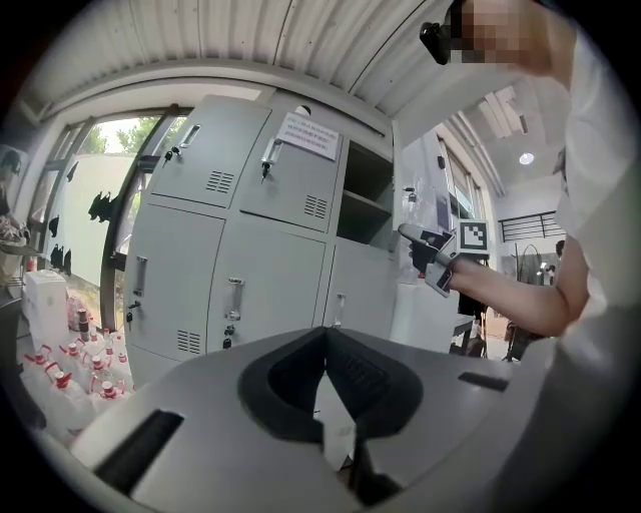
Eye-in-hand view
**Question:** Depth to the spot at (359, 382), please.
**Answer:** 66mm

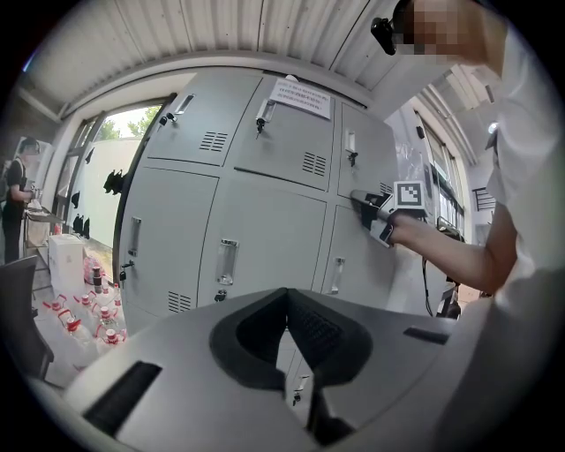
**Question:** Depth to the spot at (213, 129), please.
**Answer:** 306mm

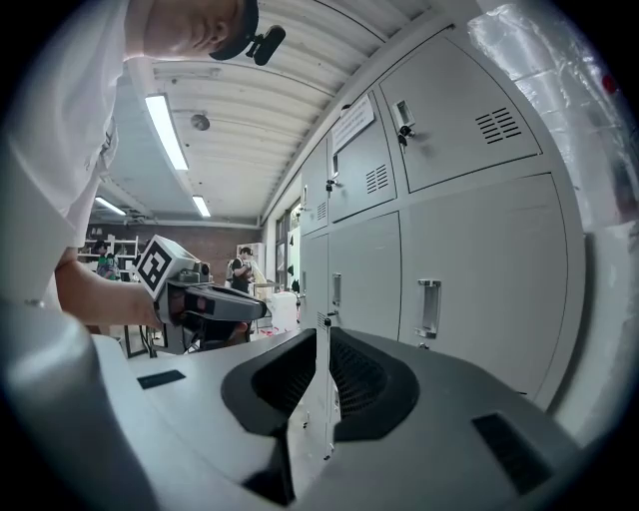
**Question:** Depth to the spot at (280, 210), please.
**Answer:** 3502mm

